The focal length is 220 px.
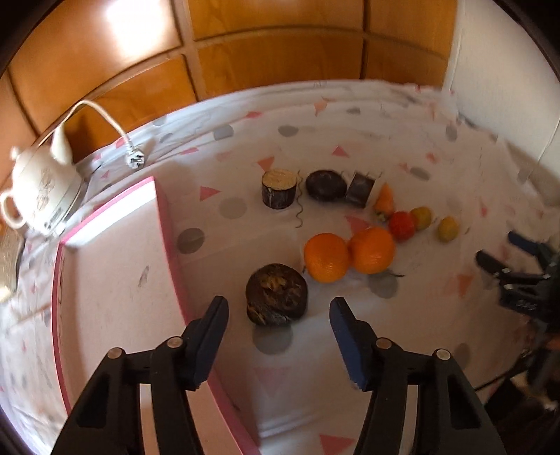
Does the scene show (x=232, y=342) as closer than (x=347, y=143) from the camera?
Yes

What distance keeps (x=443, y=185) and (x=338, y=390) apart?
28.6 cm

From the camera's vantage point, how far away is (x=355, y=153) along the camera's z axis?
264mm

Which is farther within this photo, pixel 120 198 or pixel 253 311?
pixel 120 198

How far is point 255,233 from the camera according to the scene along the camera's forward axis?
0.659ft

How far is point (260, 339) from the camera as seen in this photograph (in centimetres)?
15.0

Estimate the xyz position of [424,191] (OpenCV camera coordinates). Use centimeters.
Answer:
(18.7, -6.7, 22.4)

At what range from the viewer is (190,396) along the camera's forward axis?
125 mm

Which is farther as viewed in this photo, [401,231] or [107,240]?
[107,240]

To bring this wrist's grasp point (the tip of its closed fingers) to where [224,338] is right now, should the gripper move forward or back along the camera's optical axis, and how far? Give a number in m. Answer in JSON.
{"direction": "forward", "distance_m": 0.020}

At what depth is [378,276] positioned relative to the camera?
0.171 metres

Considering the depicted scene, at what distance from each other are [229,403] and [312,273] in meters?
0.115

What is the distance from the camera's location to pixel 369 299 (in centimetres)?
16.1

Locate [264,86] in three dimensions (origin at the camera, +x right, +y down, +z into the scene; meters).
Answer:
(-0.028, -0.316, 0.349)

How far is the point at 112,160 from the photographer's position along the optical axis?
0.311 meters

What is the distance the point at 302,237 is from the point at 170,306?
133mm

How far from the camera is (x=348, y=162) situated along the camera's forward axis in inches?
10.01

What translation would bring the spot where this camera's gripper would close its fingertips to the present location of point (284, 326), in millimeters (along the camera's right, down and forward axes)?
(5, 27, 24)

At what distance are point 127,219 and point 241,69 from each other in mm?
341

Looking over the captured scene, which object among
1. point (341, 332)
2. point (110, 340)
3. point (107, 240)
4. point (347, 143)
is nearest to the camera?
point (341, 332)

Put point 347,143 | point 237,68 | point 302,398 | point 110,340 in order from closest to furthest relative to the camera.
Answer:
point 302,398 → point 110,340 → point 347,143 → point 237,68

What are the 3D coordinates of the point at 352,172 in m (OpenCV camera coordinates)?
(0.092, -0.088, 0.243)

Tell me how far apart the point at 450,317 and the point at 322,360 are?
0.127m

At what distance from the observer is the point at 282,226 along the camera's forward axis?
0.204 metres

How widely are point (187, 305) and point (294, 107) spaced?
12.57 inches

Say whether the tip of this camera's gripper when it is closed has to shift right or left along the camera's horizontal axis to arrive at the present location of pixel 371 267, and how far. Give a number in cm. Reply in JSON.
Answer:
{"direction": "right", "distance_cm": 7.2}

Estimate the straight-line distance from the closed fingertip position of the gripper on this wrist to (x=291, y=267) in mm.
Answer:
39
